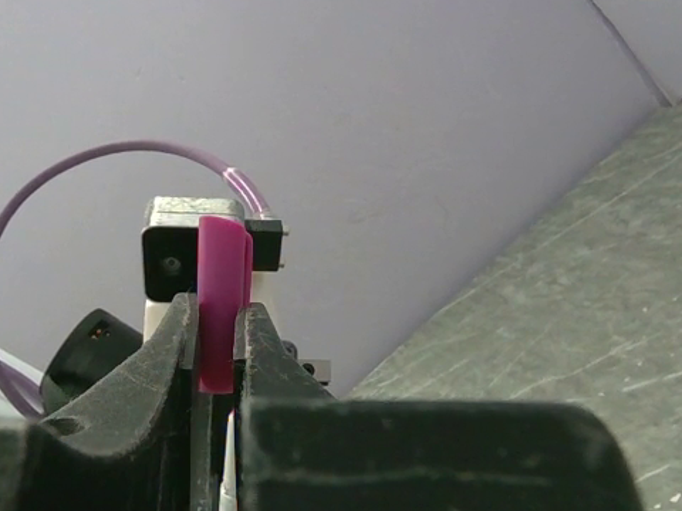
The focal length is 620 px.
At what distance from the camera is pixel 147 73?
27.09 inches

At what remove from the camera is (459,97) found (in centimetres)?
77.3

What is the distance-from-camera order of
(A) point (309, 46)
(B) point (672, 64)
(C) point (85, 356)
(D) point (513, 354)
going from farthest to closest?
(B) point (672, 64), (A) point (309, 46), (D) point (513, 354), (C) point (85, 356)

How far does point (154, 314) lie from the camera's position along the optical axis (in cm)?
25.8

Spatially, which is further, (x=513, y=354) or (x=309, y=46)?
(x=309, y=46)

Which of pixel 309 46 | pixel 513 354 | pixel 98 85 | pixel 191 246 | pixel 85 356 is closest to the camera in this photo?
pixel 191 246

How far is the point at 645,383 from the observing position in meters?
0.475

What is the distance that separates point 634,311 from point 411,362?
0.257 meters

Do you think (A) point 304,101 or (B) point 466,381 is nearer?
(B) point 466,381

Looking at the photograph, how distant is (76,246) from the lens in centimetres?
69.7

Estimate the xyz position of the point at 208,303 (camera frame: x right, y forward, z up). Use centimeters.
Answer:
(-3.2, 14.5, -1.1)

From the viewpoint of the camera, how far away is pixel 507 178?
80.2 cm

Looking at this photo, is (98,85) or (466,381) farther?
(98,85)

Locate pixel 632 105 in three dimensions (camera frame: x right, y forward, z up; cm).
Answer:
(36.2, 82.4, 18.9)

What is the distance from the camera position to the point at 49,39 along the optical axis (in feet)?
2.163

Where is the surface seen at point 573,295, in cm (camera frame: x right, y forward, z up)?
(21.6, 61.9, -3.8)

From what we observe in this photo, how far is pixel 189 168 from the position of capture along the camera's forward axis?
712mm

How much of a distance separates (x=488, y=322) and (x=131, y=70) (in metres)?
0.489

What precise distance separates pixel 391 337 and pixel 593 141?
353 millimetres

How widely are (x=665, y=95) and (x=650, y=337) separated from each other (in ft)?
1.477

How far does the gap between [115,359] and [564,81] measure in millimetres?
683

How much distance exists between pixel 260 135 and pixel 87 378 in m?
0.477

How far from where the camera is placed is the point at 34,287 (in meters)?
0.693
